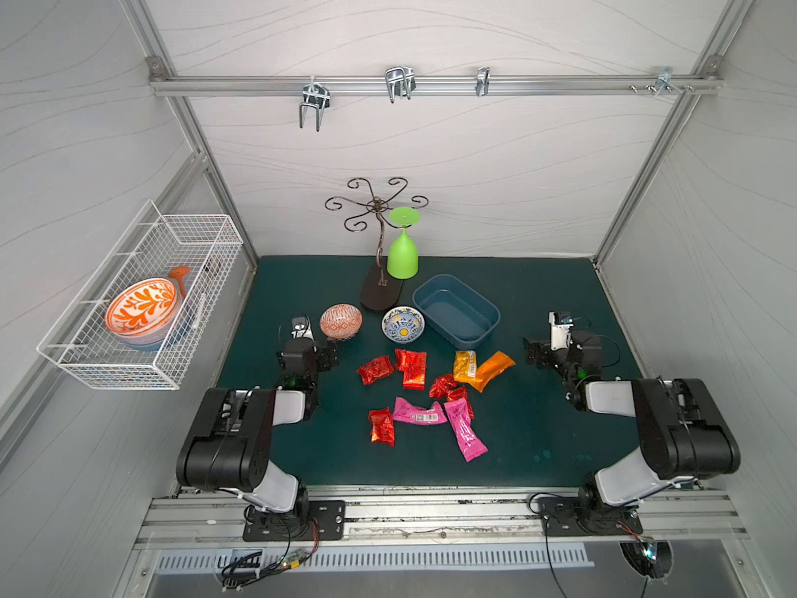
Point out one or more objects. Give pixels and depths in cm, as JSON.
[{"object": "green plastic goblet", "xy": [402, 260], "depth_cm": 92.6}, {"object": "orange white bowl in basket", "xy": [139, 315], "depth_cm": 65.2}, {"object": "blue patterned small bowl", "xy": [400, 323], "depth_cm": 106.5}, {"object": "orange spoon in basket", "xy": [180, 272], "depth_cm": 75.7}, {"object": "dark cup stand with rod", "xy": [380, 292], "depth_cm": 113.8}]
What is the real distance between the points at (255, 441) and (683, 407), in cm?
59.8
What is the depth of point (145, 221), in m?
0.76
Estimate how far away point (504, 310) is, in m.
1.03
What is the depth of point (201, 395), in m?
0.98
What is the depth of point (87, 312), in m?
0.60
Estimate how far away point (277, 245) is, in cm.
122.7
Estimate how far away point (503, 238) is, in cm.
120.3
